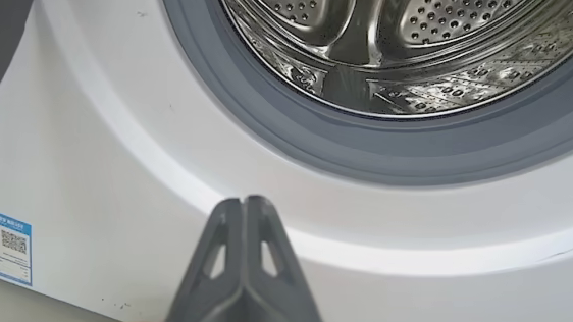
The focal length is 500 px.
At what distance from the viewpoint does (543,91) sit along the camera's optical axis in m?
0.39

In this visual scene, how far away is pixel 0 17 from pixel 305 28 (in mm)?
518

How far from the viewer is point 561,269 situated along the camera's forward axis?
401 millimetres

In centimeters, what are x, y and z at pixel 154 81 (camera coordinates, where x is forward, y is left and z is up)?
(37.7, 10.0, 6.0)

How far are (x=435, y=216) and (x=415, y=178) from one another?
0.04m

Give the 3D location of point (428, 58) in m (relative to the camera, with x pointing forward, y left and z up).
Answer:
(0.745, -0.202, 0.145)

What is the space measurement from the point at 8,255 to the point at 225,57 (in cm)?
33.1

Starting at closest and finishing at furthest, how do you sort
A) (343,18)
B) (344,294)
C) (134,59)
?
(134,59)
(344,294)
(343,18)

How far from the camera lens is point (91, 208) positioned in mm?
439

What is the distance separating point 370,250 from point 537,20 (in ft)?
1.43

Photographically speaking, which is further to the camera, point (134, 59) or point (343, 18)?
point (343, 18)

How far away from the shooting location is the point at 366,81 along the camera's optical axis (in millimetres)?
733

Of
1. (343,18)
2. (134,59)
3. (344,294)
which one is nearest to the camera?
(134,59)

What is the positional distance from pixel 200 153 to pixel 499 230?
0.25 metres

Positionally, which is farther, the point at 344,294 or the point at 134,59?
the point at 344,294

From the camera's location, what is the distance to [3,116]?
0.39 m

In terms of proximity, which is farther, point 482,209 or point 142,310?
point 142,310

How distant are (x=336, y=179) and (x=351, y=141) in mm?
33

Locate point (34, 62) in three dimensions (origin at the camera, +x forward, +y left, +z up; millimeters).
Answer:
(358, 183, 71)

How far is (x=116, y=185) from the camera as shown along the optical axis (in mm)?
418

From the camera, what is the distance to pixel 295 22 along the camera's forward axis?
74.3 centimetres

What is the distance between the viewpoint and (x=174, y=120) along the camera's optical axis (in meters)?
0.40

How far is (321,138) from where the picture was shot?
39.0 centimetres
